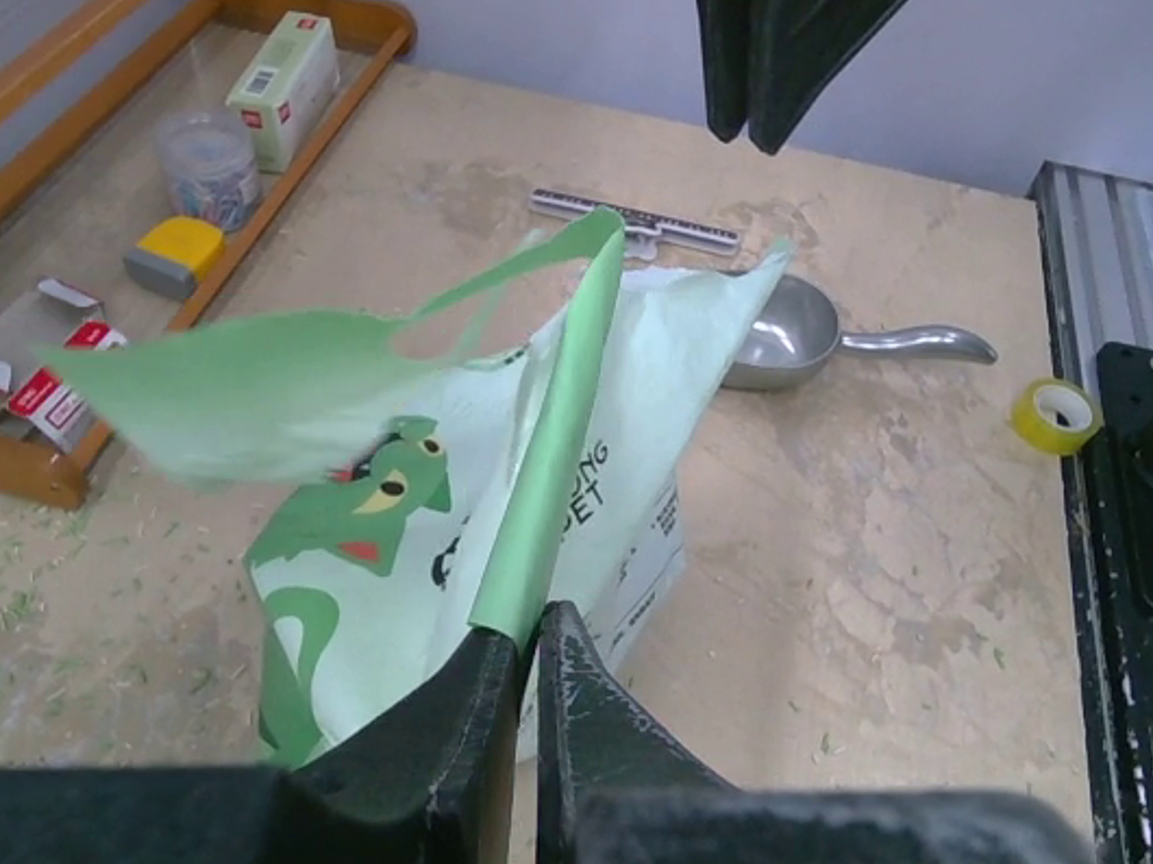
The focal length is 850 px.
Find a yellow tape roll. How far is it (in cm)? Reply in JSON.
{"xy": [1058, 412], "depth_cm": 52.9}
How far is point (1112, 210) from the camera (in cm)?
64.6
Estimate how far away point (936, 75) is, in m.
0.638
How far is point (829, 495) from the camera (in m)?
0.483
